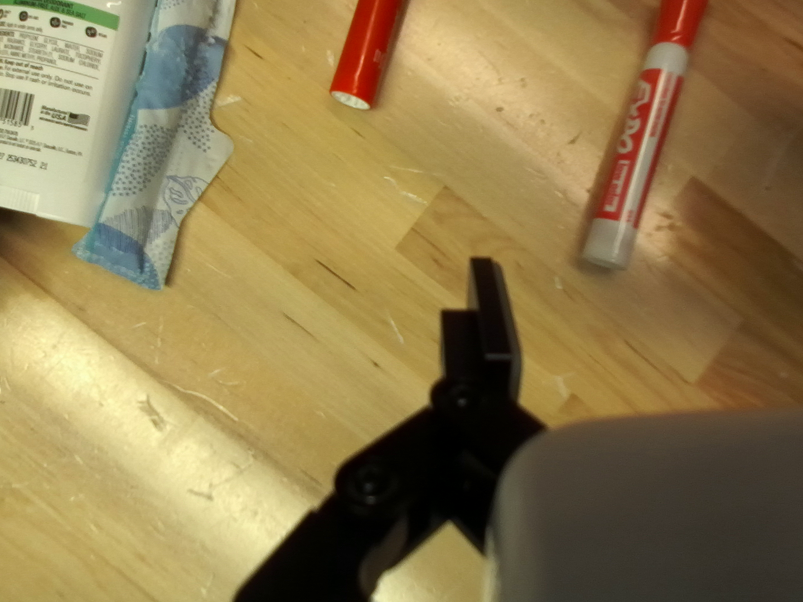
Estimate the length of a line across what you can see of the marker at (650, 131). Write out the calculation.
Real size ≈ 1.6 cm
Endpoints: (625, 123), (666, 136)
Size in pixels = √((666 − 625)² + (136 − 123)²) = 43 px
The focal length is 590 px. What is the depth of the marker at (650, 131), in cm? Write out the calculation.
Distance from the camera = focal length × real size / size in pixels = 590 × 1.6 / 43 = 22.0 cm
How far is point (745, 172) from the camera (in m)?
0.253
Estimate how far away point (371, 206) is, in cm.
24.9
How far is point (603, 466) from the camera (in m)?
0.072
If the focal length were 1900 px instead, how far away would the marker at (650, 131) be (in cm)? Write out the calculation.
Distance from the camera = focal length × real size / size in pixels = 1900 × 1.6 / 43 = 70.7 cm
